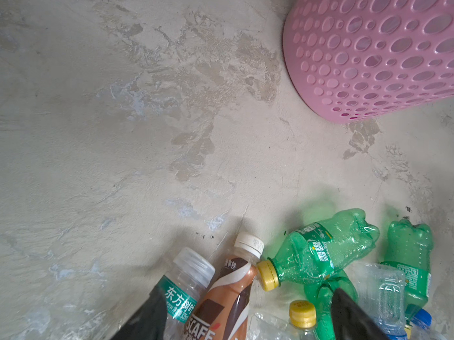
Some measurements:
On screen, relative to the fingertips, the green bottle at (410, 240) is higher.
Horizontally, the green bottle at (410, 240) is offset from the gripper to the right.
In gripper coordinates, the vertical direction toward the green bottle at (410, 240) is down.
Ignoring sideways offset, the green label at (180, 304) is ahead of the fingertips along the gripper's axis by 6.1 cm.
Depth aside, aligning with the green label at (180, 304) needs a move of 5.7 cm to the left and 9.2 cm down.
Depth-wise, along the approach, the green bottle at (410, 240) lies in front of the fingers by 19.9 cm.
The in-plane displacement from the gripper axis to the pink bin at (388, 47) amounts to 13.8 cm to the right and 9.5 cm up.
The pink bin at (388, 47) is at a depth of 21.1 cm.
